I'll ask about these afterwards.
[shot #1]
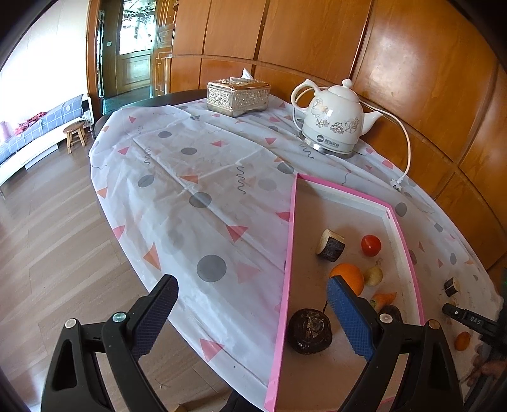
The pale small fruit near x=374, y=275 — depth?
I'd estimate 19.3 cm.
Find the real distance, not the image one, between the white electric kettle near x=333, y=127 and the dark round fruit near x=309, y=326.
40.9 cm
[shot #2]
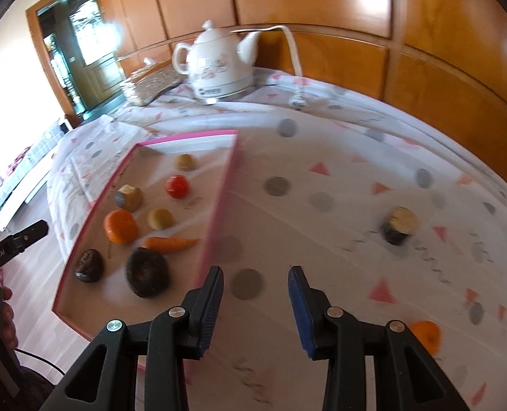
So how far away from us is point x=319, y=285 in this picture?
It's about 17.9 cm away.
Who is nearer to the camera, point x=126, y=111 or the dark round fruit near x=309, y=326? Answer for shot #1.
That's the dark round fruit near x=309, y=326.
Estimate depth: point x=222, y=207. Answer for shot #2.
Roughly 23.7 cm from the viewpoint.
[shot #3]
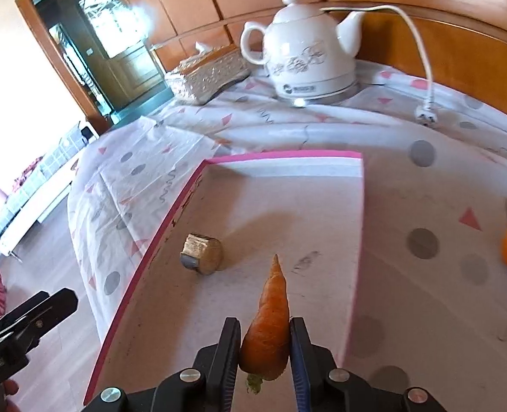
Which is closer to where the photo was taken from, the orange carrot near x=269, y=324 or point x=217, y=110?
The orange carrot near x=269, y=324 is nearer.
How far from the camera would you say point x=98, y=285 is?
Somewhere near 29.4 cm.
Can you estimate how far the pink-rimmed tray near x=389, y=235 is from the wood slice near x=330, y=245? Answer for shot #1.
My estimate is 15.9 cm.
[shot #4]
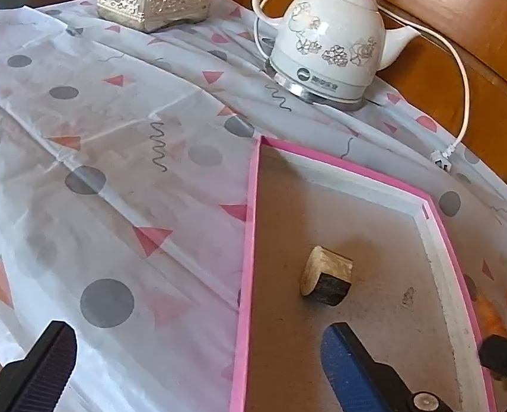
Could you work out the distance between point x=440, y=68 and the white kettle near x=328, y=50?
About 21.8 cm.
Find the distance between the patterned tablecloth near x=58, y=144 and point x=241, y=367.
About 22.7 cm, straight-line.
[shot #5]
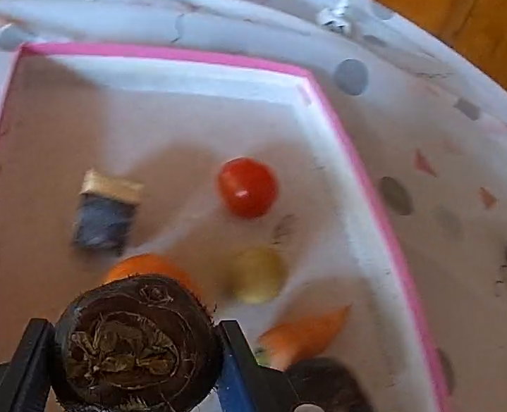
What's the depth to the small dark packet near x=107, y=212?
Depth: 16.2 cm.
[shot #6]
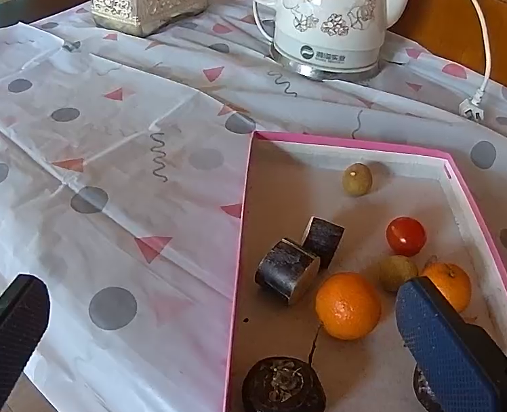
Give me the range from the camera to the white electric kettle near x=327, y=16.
I'd estimate 45.3 cm.
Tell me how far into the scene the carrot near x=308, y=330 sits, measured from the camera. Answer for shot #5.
Around 17.9 cm.
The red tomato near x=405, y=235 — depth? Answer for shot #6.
Roughly 29.1 cm from the viewpoint.
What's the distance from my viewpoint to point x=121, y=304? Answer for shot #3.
Roughly 20.5 cm.
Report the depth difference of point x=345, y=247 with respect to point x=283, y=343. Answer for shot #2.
Roughly 5.0 cm farther from the camera.
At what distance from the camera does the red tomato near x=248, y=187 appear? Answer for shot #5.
The depth is 21.1 cm.
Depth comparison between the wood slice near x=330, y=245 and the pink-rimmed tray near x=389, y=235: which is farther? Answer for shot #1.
The pink-rimmed tray, it's more distant.
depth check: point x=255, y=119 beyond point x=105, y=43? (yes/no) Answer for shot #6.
No.
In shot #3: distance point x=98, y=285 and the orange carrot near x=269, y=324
Just about 29.1 cm.
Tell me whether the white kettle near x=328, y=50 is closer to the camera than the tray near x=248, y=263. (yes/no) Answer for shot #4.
No.
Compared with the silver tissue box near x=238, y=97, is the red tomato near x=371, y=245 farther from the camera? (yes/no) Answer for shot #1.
No.
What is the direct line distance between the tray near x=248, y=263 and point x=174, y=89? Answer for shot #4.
Around 24.6 cm.
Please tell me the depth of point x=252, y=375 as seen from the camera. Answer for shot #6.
It's roughly 20.8 cm from the lens.
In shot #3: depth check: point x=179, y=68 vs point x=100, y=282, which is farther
Point x=179, y=68 is further.
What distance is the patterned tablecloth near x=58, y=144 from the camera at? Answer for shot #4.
I'd estimate 26.6 cm.
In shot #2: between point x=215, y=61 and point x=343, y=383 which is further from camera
Point x=215, y=61.
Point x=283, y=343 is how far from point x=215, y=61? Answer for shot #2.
About 47.9 cm.
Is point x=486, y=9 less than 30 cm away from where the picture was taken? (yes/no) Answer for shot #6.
No.
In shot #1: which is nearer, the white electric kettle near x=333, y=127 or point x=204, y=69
Pretty sure it's the white electric kettle near x=333, y=127.
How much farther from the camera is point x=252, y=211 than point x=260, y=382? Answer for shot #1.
About 12.1 cm further away.
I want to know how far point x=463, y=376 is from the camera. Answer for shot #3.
I'd say 10.9 cm.
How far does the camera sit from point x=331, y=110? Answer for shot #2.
36.1 cm, roughly.
